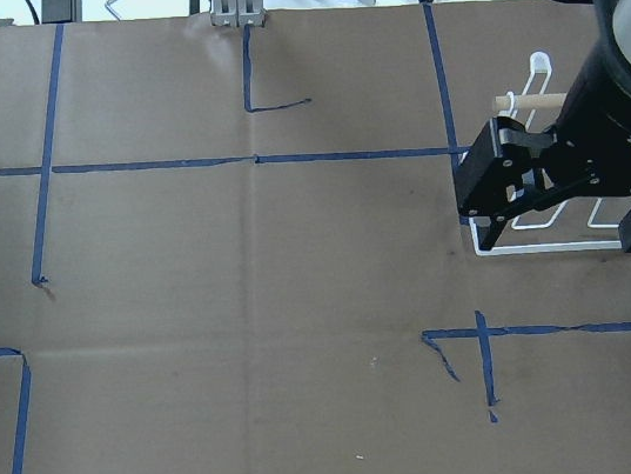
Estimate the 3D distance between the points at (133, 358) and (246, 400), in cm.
13.0
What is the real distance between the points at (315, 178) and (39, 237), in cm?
33.0
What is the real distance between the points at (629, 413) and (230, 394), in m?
0.40
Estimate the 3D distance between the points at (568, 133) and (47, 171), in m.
0.71
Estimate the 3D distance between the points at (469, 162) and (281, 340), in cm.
44.2
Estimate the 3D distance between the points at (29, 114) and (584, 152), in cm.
78.4
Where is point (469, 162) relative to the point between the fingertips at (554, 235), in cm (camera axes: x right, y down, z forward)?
-7.6, -3.0, -7.5
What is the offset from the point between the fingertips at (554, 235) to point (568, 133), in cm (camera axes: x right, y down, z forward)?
-3.6, -3.6, -11.1
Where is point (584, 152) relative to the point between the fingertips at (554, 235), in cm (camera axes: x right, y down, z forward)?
-3.0, -2.5, -11.7
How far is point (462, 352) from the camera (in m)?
0.87
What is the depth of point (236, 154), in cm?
98.8
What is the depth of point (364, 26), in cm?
105.6
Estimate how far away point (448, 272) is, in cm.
90.8
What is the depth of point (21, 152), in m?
1.00
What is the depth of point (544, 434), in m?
0.83
